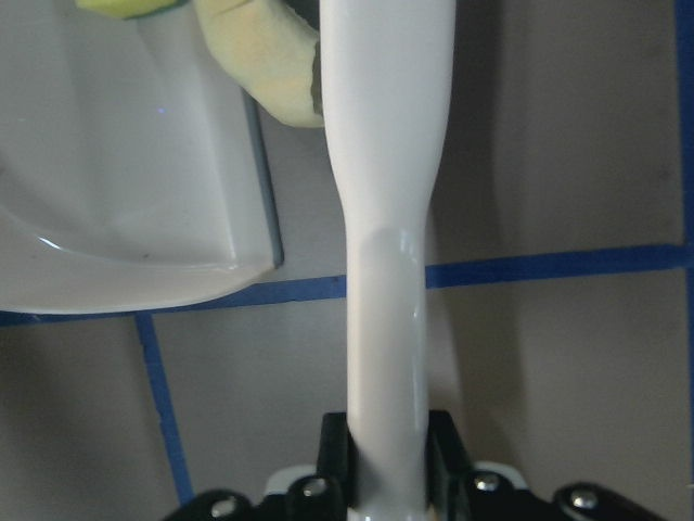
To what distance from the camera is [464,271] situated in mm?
203

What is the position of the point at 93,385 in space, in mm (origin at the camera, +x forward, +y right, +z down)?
(261, -132, 64)

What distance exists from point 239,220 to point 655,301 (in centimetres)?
16.6

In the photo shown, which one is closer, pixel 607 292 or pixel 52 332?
pixel 607 292

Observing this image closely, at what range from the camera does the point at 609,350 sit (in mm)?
197

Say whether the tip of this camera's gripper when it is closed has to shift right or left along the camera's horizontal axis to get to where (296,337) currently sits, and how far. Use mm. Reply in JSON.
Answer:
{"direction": "left", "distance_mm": 36}

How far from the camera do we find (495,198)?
194 mm

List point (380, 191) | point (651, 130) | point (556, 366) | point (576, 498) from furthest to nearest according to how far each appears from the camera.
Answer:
point (556, 366), point (651, 130), point (380, 191), point (576, 498)

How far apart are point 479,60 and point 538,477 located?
0.564 ft

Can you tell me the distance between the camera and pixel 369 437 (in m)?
0.14

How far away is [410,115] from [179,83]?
0.365 ft

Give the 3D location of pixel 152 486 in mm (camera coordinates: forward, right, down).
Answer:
(267, -104, 120)

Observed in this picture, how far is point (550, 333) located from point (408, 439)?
0.09 meters

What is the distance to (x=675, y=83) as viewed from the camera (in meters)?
0.17

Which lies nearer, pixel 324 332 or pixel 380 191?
pixel 380 191

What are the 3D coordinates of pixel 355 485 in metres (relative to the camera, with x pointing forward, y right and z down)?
(0.142, 0.002, 0.063)

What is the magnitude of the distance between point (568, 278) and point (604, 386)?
0.05 meters

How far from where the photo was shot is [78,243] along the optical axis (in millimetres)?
239

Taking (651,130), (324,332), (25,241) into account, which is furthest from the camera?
(25,241)

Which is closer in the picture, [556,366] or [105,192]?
[556,366]

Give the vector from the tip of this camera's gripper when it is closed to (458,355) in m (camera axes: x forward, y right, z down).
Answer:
(0.051, 0.034, -0.019)

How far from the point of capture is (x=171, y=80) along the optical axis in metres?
0.21

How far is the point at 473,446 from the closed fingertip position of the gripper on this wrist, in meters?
0.07

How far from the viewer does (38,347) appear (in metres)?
0.26

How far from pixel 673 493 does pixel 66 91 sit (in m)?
0.31

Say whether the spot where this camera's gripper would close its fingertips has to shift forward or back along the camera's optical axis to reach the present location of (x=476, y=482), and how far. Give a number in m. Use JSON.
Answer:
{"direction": "back", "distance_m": 0.047}

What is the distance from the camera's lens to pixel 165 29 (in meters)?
0.20
